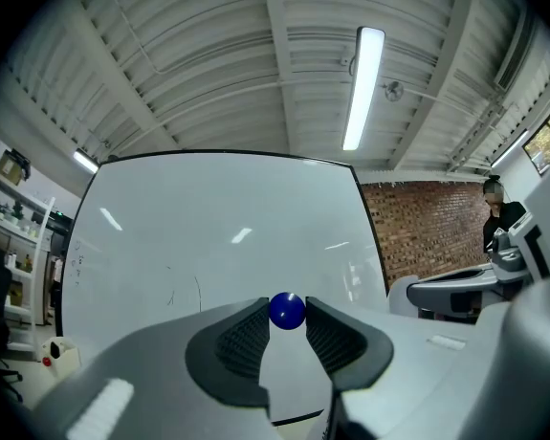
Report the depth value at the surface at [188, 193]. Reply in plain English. Approximately 420 millimeters.
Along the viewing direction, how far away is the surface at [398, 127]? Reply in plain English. I'd estimate 1386 millimeters.
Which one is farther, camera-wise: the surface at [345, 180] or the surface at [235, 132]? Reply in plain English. I think the surface at [235, 132].
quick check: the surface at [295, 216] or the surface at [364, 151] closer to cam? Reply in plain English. The surface at [295, 216] sits closer.
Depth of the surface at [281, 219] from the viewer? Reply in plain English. Looks like 431 millimeters.
